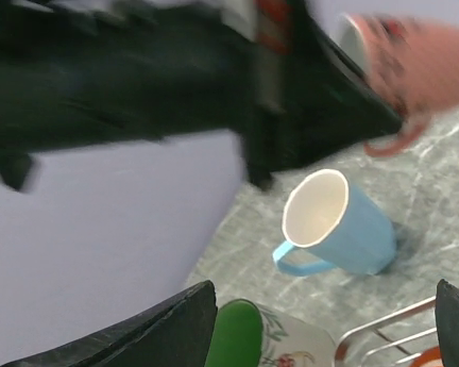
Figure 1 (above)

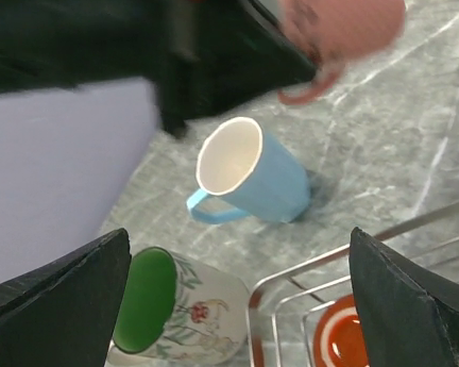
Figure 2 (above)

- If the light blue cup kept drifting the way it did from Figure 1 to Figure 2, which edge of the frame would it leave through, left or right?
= left
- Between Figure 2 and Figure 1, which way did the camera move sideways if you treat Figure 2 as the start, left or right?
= left
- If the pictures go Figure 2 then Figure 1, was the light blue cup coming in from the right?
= no
